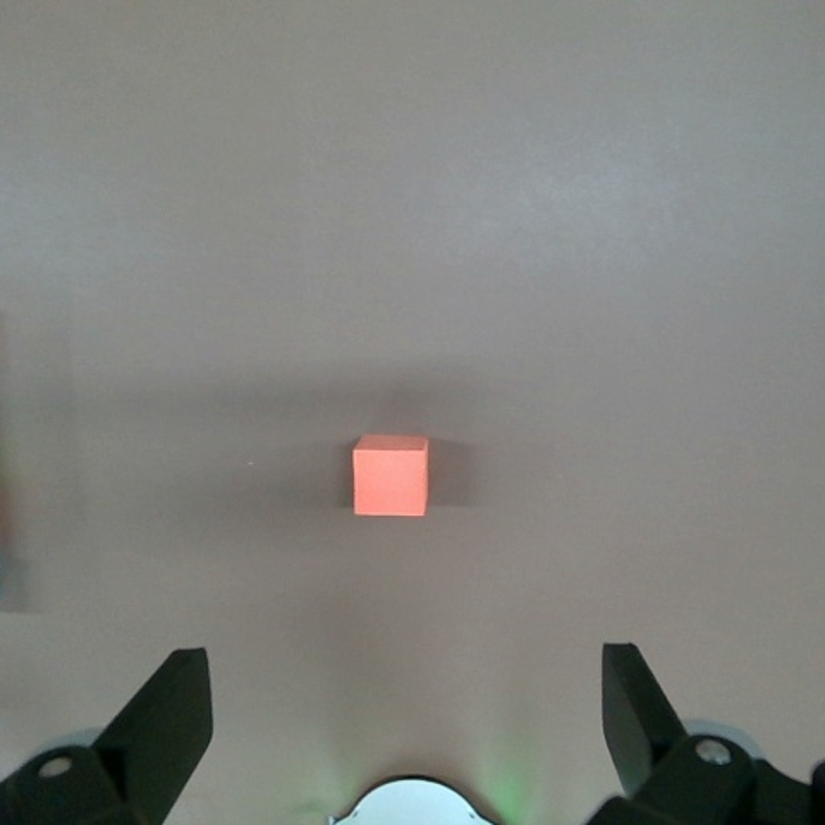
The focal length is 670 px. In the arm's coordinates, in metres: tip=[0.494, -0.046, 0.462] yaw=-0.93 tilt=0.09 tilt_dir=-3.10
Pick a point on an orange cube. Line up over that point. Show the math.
Orange cube: at (391, 475)
Going straight down, the gripper lands at: (459, 384)
Offset right in the image: about -0.060 m
Offset up in the image: about -0.072 m
Image right, in the arm's axes = (cos(yaw), sin(yaw)) = (cos(-0.93), sin(-0.93)) = (0.598, -0.802)
Image up, in the arm's axes = (-sin(yaw), cos(yaw)) = (0.802, 0.598)
Move = offset right * image right + offset up * image up = -0.060 * (0.598, -0.802) + (-0.072) * (0.802, 0.598) = (-0.094, 0.005) m
New position = tip + move = (0.494, -0.046) + (-0.094, 0.005) = (0.400, -0.041) m
Length of the move = sqrt((-0.094)^2 + 0.005^2) = 0.094 m
Lined up before moving (within 0.02 m)? 0.094 >= 0.02, so no
